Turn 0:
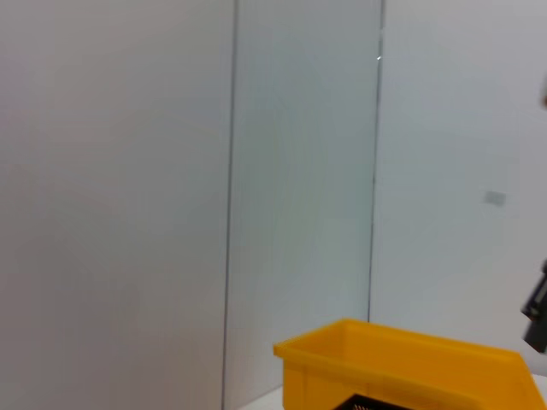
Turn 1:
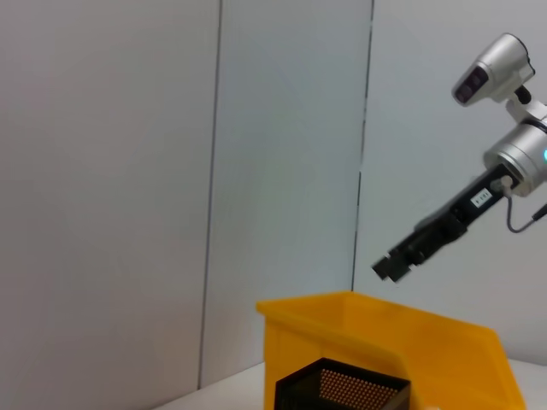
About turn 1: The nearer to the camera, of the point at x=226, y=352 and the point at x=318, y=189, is the point at x=226, y=352.
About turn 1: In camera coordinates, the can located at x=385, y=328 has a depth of 0.576m.
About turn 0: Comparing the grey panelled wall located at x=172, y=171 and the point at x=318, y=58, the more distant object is the point at x=318, y=58.
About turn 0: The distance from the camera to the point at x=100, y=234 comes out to 0.467m.
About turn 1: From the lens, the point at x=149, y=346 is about 0.555m away.
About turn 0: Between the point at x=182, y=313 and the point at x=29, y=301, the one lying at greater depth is the point at x=182, y=313.
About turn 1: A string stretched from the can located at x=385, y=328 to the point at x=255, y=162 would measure 0.266m.
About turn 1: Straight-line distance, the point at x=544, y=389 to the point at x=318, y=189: 0.412m.
